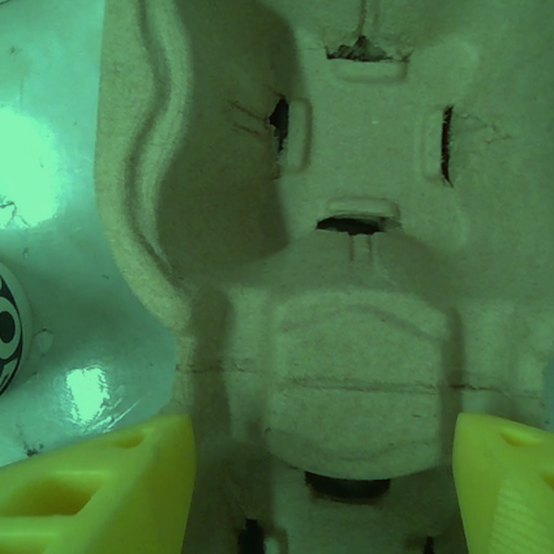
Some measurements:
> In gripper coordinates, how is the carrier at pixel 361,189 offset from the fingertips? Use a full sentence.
Measured from the fingertips in the gripper frame, the carrier at pixel 361,189 lies 10 mm to the right, 27 mm up and 61 mm forward.
